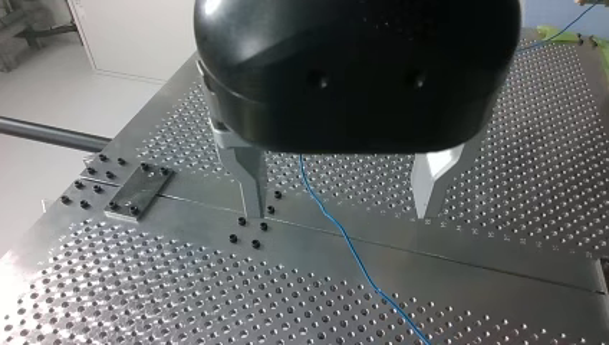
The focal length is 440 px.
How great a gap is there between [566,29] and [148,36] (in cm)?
155.7

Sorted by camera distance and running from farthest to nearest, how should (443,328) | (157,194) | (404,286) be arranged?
(157,194) → (404,286) → (443,328)

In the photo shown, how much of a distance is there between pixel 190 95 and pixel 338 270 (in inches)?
17.51

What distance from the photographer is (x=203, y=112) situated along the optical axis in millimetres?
745

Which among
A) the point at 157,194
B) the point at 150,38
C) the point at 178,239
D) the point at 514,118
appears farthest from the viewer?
the point at 150,38

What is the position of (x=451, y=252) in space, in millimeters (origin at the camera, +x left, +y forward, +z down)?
(-178, 548, 83)

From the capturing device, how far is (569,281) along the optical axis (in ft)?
1.714

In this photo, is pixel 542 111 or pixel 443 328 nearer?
pixel 443 328

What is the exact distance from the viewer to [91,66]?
2.106 m

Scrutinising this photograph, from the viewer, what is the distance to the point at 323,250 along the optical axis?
544 mm

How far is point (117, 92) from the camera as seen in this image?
195.7cm

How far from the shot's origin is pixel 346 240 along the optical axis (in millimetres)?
556

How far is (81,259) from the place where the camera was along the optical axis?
1.728 ft

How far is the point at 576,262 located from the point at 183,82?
2.254 feet

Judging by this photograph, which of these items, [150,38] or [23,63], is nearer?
[150,38]

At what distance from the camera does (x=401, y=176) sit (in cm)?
64.6

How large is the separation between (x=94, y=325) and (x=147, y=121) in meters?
0.364

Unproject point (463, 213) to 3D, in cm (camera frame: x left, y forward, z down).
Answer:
(-20.9, 59.6, 3.7)

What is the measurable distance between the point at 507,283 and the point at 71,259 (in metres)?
0.521

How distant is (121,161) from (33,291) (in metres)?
0.222

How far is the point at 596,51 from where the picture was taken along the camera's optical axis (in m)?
0.942

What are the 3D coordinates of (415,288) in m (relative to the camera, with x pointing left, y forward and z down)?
(-0.124, 0.509, 0.119)

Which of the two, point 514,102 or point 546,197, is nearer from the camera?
point 546,197
